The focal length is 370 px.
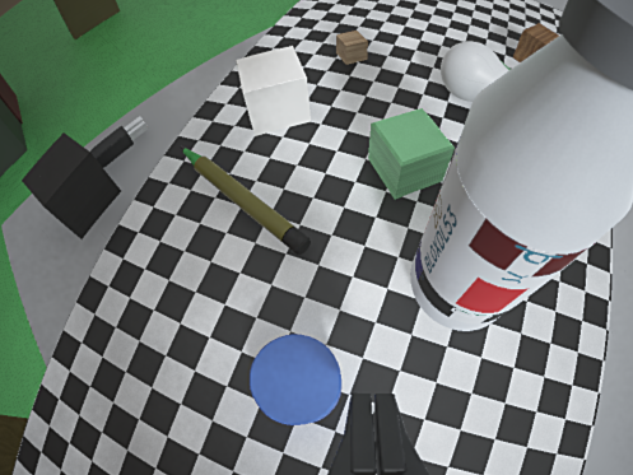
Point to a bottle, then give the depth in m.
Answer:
[547, 157], 0.072 m

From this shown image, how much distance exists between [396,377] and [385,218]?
0.087m

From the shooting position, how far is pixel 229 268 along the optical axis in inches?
7.77

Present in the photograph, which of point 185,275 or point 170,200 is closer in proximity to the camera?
point 185,275

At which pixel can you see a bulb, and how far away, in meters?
[470,69], 0.212 meters

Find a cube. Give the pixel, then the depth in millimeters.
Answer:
[409,152], 183 millimeters

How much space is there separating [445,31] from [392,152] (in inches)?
7.84

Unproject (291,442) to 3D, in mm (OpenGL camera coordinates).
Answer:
(-13, -95, -154)

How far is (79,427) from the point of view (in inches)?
6.29

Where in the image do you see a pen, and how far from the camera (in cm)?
[250,203], 20.2 cm

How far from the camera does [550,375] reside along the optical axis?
0.510ft

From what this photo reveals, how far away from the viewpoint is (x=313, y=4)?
0.325 metres

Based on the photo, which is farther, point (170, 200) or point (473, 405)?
point (170, 200)

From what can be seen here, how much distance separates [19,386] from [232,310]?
3.480 feet

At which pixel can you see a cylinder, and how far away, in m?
[296, 380], 0.147 m

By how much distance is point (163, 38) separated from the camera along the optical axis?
142.3 centimetres

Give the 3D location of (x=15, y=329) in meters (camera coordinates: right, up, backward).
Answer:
(-0.915, -0.252, -0.842)

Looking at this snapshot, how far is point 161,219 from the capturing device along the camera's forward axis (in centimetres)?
21.6

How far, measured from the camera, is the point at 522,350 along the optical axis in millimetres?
163

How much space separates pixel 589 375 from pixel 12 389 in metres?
1.251

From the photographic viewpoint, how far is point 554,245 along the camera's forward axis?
85 millimetres

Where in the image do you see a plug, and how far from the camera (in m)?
(117, 141), 0.237 m
